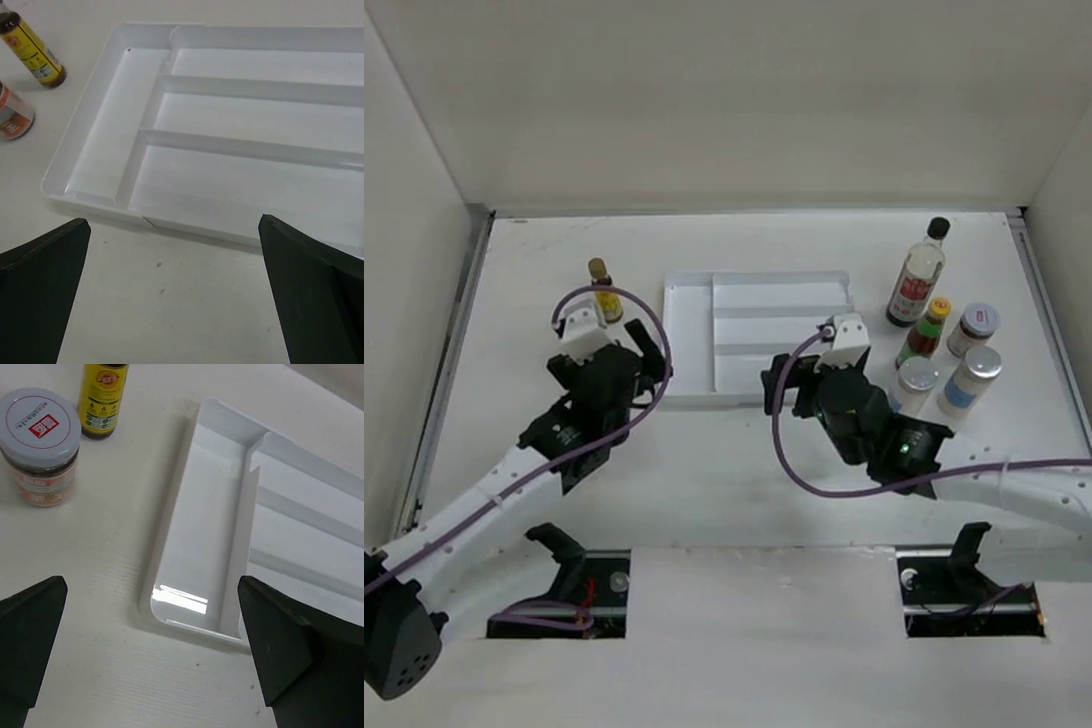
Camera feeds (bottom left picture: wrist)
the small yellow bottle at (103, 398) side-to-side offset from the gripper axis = 4.8 cm to the left
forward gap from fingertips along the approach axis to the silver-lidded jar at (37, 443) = 11.4 cm
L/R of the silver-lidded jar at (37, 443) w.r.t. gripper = Left
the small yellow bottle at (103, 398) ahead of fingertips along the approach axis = 20.1 cm
